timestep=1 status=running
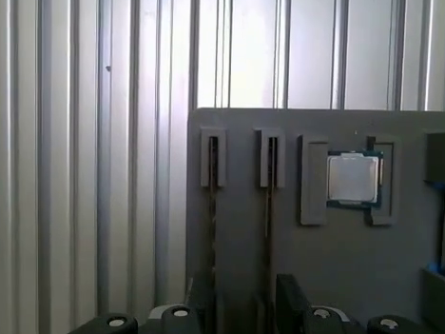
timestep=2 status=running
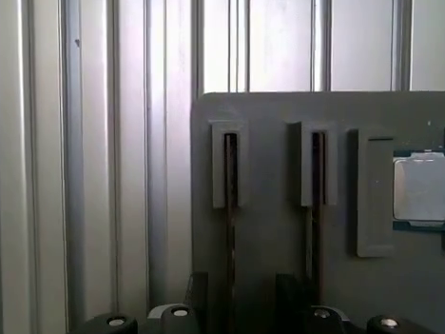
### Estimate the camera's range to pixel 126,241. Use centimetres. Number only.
18.0

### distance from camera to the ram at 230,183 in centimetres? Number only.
15.2

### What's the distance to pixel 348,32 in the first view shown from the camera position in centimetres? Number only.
25.3

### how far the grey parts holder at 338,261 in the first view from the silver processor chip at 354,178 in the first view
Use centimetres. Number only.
5.7

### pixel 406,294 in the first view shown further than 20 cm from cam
Yep.

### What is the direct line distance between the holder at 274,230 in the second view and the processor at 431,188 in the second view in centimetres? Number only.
7.2

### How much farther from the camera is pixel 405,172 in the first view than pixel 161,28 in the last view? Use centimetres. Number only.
7.6

